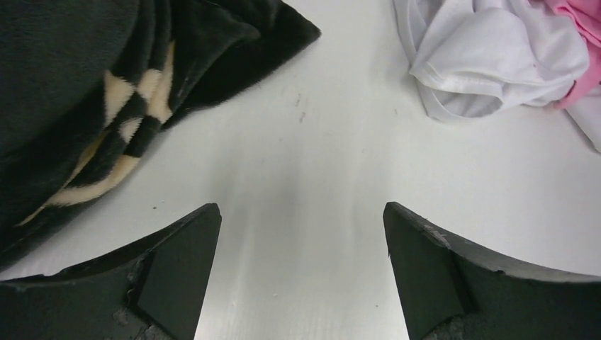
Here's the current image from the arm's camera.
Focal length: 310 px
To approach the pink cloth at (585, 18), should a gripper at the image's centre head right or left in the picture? right
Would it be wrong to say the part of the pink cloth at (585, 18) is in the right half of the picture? no
